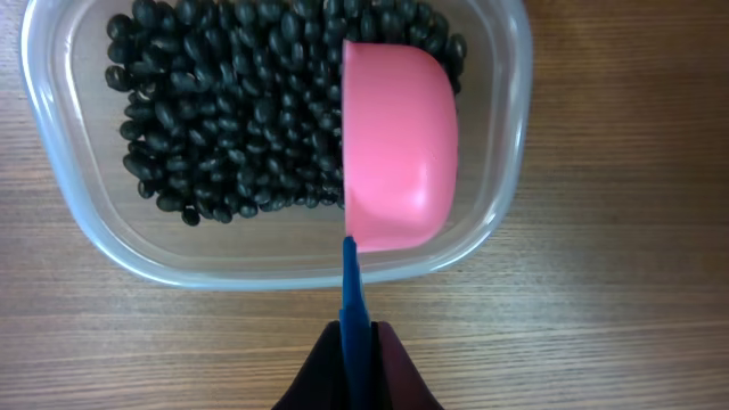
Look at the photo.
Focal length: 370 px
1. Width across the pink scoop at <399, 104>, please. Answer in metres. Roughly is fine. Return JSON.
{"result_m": 0.04}
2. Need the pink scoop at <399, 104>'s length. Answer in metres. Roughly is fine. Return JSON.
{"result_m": 0.07}
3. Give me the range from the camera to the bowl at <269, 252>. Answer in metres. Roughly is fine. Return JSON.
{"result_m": 0.22}
